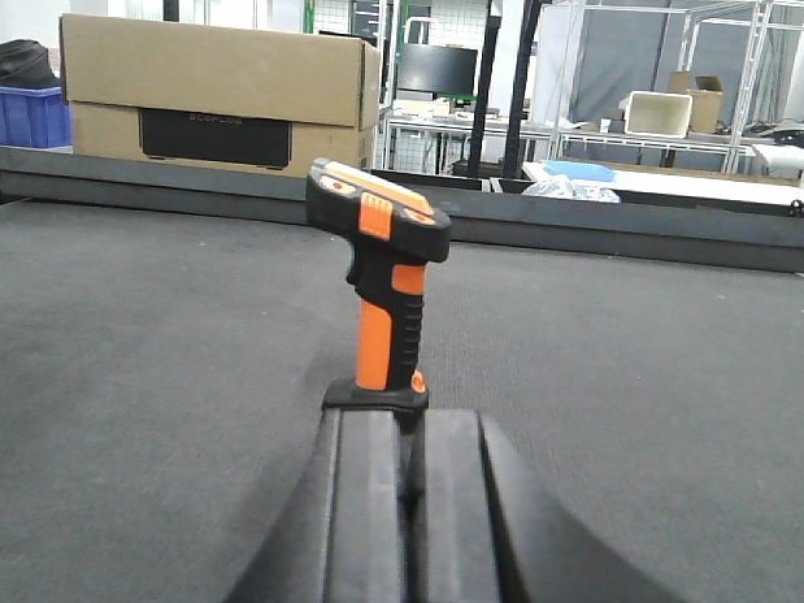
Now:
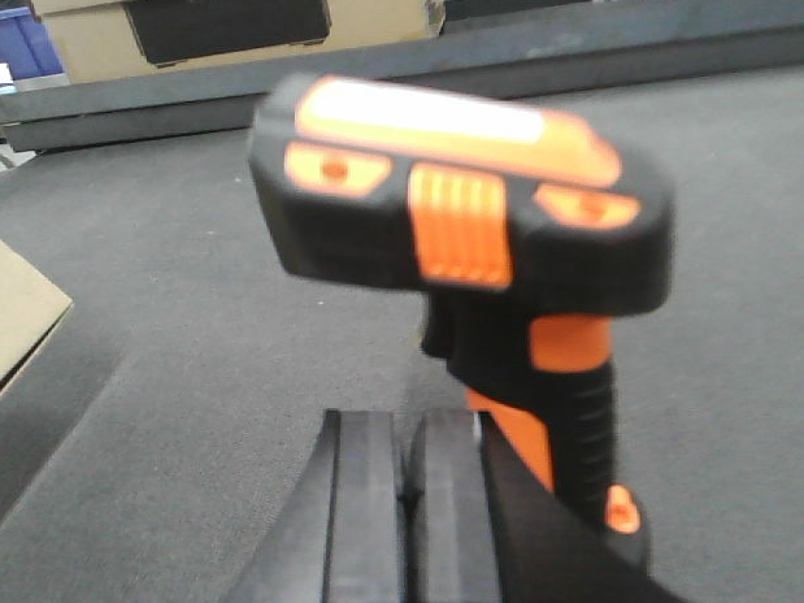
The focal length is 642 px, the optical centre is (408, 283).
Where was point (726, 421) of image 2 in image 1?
[483, 385]
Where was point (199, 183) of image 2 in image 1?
[169, 241]
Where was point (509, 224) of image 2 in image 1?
[392, 215]
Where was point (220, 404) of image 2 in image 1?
[196, 346]
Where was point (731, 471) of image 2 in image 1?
[479, 400]
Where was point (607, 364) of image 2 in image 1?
[421, 296]
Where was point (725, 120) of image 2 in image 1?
[535, 272]
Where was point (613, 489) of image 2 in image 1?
[416, 369]
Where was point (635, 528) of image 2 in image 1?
[423, 391]
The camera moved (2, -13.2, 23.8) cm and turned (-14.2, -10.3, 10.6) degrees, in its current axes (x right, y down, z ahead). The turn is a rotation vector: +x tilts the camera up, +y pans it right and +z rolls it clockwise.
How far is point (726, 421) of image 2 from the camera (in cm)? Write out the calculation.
Match in image 1: (483, 385)
Lens distortion: small
With the camera's turn undone = (483, 385) rotated by (14.2, 10.3, -10.6) degrees = (606, 199)
Shift in y = 199 - 421 = -222 px
Pixels from centre = 199 - 283 = -84 px
Depth = (focal length * move down - pixels from centre * move ahead) / shift = (642 * (-13.2) - (-84) * 23.8) / (-222) = (-8474.4 - (-1999.2)) / (-222) = -6475.2 / (-222) = 29.2 cm
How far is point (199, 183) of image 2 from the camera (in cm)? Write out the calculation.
Match in image 1: (169, 241)
Lens distortion: small
With the camera's turn undone = (169, 241) rotated by (14.2, 10.3, -10.6) degrees = (269, 117)
Shift in x = 269 - 199 = 70 px
Pixels from centre = 269 - 408 = -139 px
Depth = (focal length * move right - pixels from centre * move ahead) / shift = (642 * 2 - (-139) * 23.8) / 70 = (1284 - (-3308.2)) / 70 = 4592.2 / 70 = 65.6 cm
